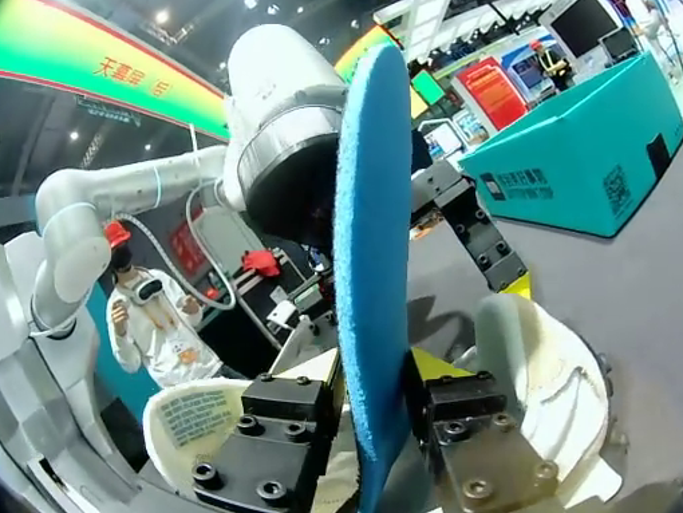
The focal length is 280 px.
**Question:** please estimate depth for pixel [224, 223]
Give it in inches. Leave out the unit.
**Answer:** 199.1

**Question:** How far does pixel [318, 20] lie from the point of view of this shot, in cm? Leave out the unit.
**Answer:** 495.6

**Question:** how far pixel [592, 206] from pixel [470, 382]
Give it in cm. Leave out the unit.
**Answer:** 27.1

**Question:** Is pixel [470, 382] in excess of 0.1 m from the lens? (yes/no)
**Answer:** no

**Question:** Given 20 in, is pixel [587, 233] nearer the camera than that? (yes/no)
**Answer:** yes

